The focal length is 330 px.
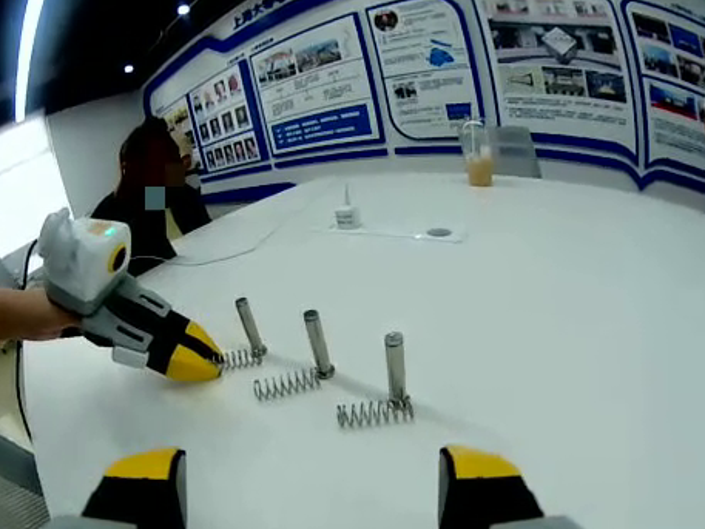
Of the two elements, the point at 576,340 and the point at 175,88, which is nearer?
the point at 576,340

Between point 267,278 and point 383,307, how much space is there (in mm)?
192

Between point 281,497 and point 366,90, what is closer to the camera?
point 281,497

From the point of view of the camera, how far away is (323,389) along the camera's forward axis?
0.236 metres

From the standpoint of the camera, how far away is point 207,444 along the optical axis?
18.9 centimetres

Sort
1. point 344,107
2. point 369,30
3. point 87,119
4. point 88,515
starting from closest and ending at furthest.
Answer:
point 88,515
point 369,30
point 344,107
point 87,119

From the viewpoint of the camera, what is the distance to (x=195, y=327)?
0.911ft

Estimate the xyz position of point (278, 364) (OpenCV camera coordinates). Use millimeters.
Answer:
(-65, 88, 271)

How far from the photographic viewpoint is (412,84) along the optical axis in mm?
1986

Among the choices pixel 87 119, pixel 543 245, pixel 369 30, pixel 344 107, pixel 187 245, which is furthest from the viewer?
pixel 87 119

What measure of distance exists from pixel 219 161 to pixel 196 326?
3.627 metres

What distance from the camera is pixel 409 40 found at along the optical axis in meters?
1.821

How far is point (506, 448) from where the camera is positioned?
162mm

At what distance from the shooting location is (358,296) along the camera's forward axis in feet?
1.193

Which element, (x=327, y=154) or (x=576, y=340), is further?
(x=327, y=154)

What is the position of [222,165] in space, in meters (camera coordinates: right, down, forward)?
(-1.448, -1.169, 3.400)

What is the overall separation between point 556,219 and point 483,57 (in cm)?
173.3

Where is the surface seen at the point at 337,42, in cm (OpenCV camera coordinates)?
(-6.1, -172.2, 207.8)

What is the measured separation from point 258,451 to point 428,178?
0.936 metres

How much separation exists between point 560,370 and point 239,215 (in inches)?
34.51

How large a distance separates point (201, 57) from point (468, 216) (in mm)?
3639

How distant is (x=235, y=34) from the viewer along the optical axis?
8.038 feet

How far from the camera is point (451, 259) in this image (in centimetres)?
41.6
